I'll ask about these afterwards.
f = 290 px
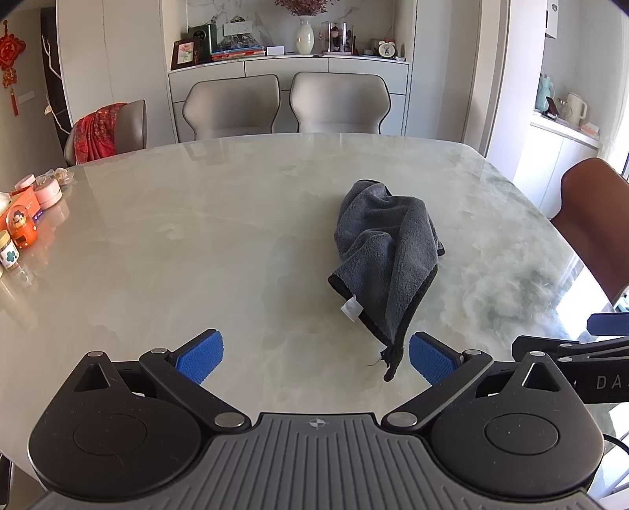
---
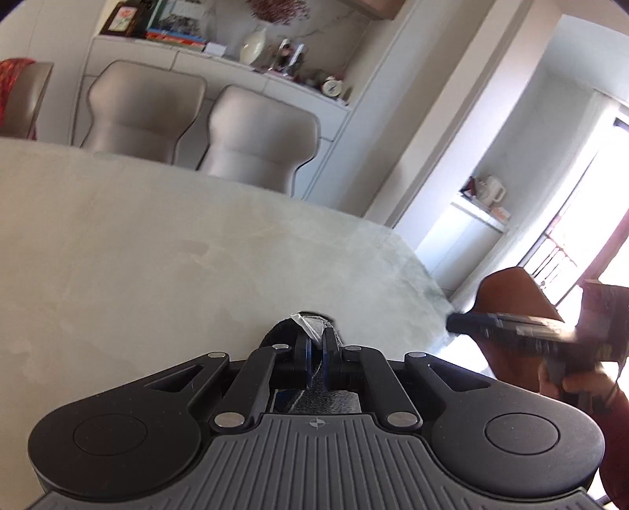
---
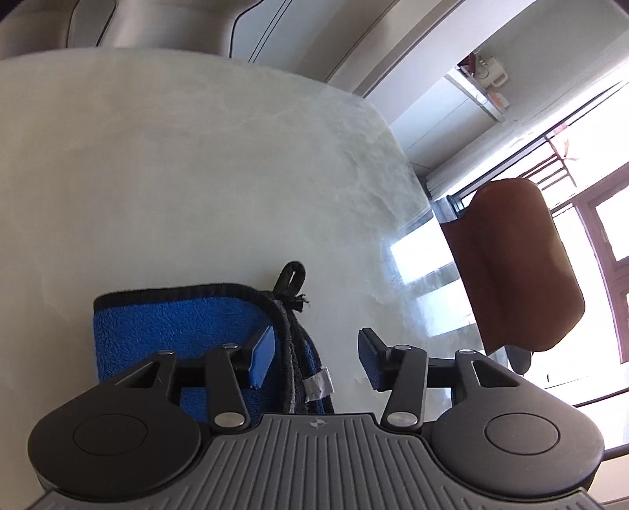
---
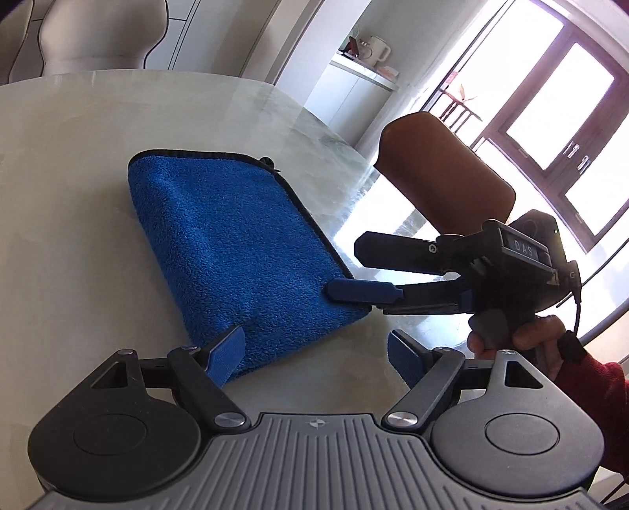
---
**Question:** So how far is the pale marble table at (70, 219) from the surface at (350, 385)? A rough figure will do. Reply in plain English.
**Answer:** They're about 185 millimeters apart.

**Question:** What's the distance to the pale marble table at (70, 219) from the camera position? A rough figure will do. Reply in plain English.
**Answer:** Approximately 122 millimeters.

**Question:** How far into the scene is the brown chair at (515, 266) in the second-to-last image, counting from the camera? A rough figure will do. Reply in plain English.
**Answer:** That's 581 millimeters.

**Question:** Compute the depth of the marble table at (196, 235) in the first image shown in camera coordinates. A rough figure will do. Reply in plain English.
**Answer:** Close to 403 millimeters.

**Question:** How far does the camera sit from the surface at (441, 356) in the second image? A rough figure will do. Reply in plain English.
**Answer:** Estimated at 450 millimeters.

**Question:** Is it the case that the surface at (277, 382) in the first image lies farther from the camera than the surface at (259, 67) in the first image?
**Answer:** No.

